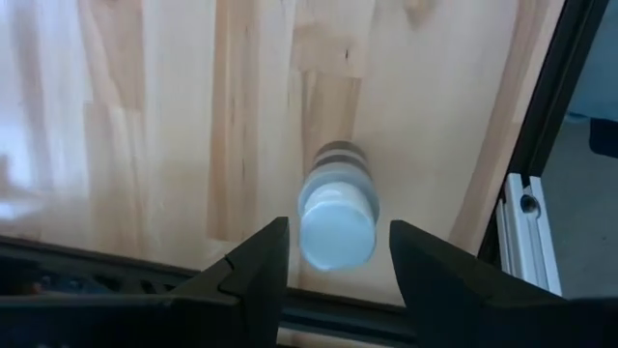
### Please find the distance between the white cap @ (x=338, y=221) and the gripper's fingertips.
0.6 centimeters

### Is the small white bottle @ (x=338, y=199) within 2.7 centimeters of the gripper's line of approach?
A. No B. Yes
B.

